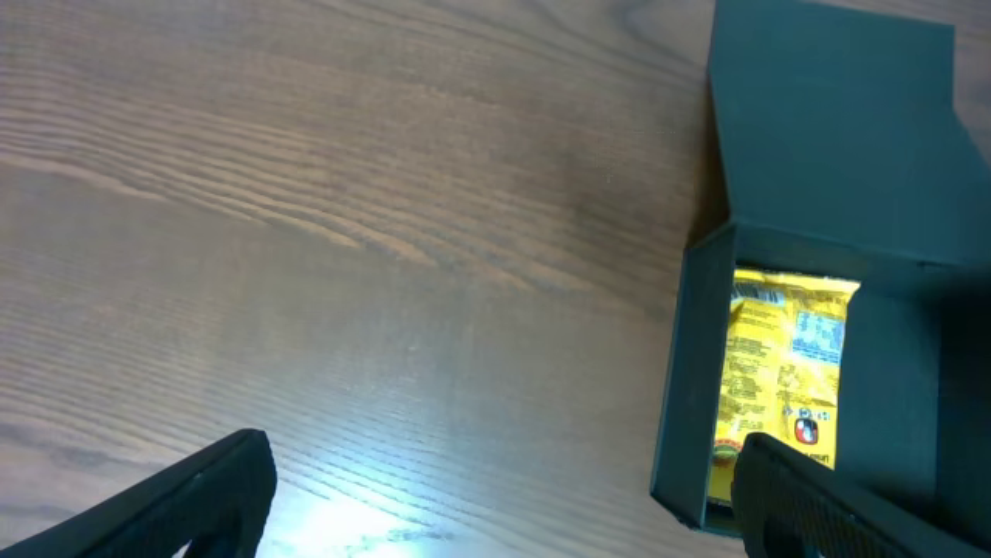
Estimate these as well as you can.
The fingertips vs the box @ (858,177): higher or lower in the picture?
lower
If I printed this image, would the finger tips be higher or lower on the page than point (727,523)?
higher
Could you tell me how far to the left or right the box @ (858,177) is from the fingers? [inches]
right by 9.7 inches
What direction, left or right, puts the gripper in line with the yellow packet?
right
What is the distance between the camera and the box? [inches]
about 13.5 inches
